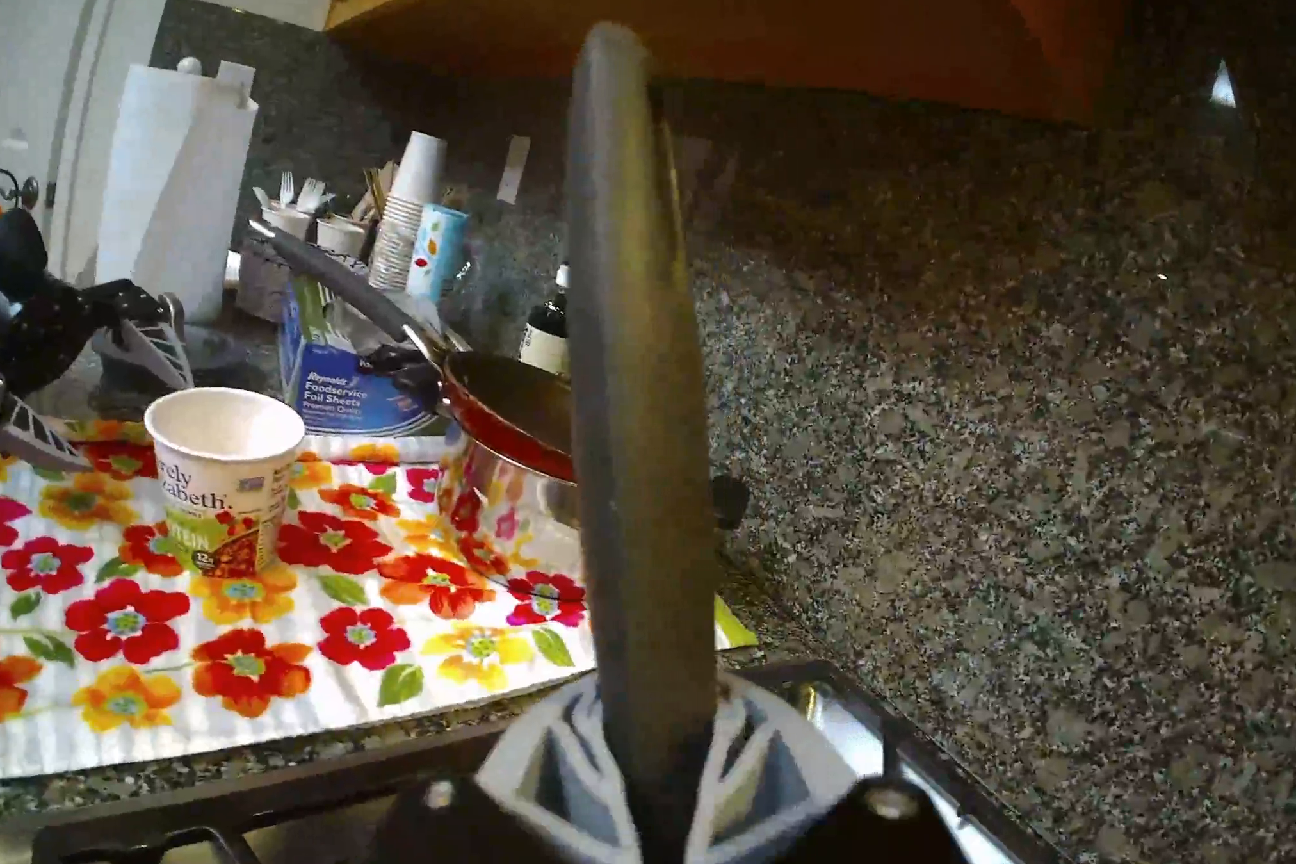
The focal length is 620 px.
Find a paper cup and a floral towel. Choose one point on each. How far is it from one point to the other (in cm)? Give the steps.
Paper cup: pixel (237, 496), depth ≈ 33.7 cm
Floral towel: pixel (66, 646), depth ≈ 26.7 cm
Offset in the image plane ≈ 9.8 cm
Depth offset = 33.7 - 26.7 = 7.0 cm
Total distance = √(offset in the image plane² + depth offset²) = √(9.8² + 7.0²) = 12.0 cm
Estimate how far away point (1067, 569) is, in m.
0.405
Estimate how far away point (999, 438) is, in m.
0.441
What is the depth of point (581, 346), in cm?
8.9
